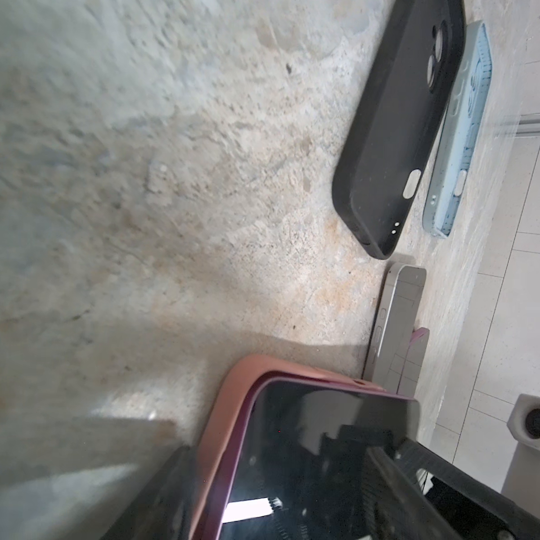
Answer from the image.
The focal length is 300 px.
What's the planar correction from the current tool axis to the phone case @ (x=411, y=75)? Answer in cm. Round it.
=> 8 cm to the right, 11 cm up
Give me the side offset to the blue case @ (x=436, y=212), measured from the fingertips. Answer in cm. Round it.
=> 13 cm to the right
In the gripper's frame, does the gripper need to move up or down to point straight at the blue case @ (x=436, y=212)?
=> up
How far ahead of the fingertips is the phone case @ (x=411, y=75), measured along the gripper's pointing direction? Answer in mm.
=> approximately 137 mm
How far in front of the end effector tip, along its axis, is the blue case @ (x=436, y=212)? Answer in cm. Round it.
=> approximately 18 cm
